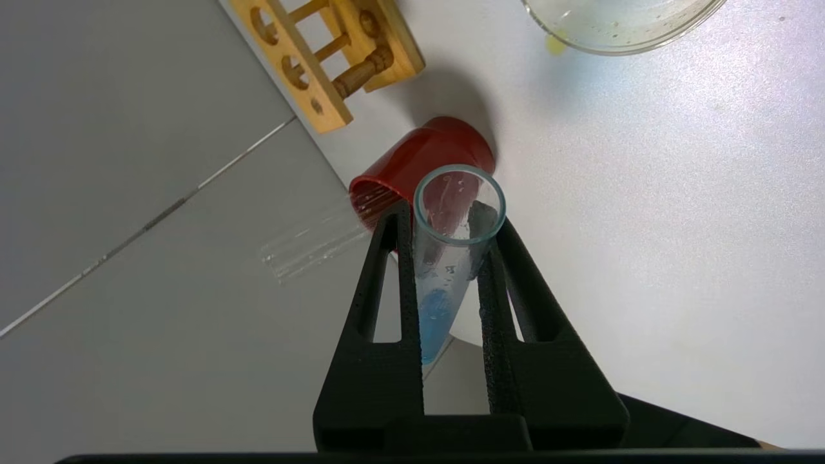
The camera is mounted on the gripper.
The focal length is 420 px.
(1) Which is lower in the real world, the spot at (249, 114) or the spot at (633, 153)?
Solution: spot at (633, 153)
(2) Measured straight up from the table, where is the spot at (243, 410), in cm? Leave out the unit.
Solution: 26
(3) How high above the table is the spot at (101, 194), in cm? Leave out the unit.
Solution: 20
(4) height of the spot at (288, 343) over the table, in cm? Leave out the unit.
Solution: 18
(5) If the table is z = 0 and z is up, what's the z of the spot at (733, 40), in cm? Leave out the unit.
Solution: 0
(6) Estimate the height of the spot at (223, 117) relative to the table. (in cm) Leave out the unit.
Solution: 7
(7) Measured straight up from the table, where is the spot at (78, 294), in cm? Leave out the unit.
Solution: 27
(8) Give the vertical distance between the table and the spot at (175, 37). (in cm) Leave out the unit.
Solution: 6
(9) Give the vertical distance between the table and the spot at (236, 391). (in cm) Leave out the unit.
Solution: 25
